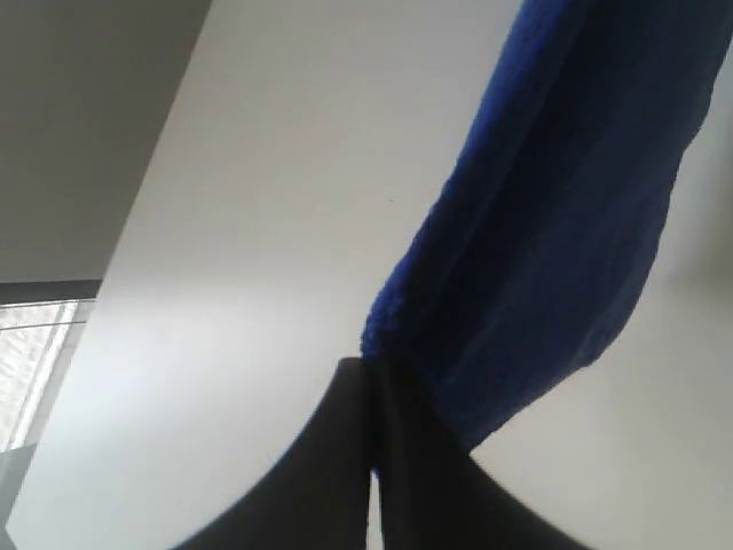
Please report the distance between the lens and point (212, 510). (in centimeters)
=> Maybe 54.9cm.
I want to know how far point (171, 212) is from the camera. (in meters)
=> Depth: 0.610m.
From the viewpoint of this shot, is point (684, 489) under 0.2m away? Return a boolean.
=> false
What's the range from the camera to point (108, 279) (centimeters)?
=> Around 66.7cm.
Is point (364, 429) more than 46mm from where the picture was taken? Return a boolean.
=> true
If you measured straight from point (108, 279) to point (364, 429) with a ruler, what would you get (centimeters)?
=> ~65.1cm
